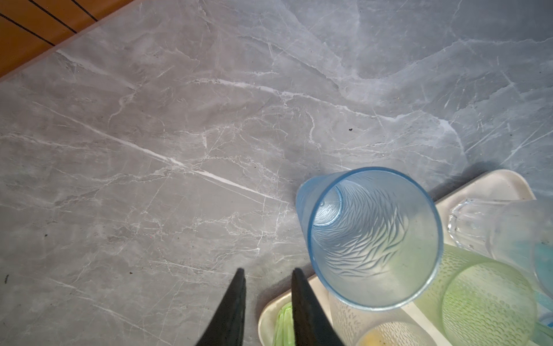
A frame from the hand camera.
To bring the dimpled teal tumbler located at x=360, y=244 to the horizontal middle of the image, push it to the left.
Carrying the tray located at x=498, y=188 to the dimpled teal tumbler located at x=360, y=244 means a horizontal move to the left in the frame.
In image terms, the vertical direction the dimpled teal tumbler located at x=360, y=244 must move to reach the tray located at x=498, y=188 is up.
